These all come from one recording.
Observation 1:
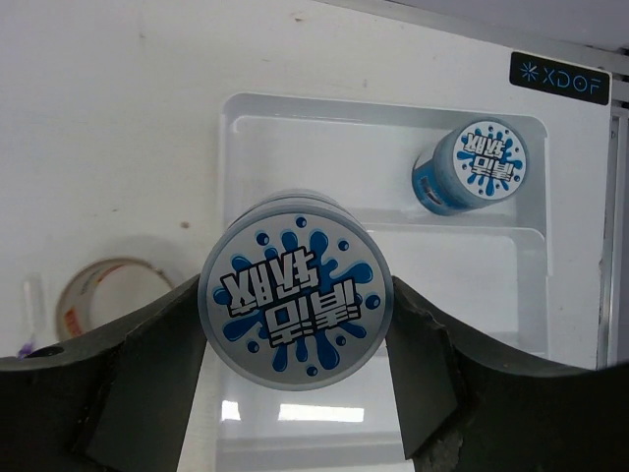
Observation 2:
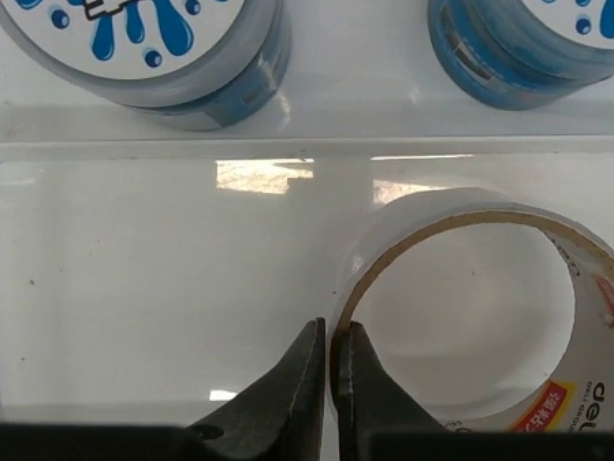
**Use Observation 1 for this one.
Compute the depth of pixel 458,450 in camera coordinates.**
Close to 75mm.

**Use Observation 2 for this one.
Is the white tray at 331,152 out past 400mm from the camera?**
no

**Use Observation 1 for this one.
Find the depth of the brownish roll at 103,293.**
Maybe 299mm.

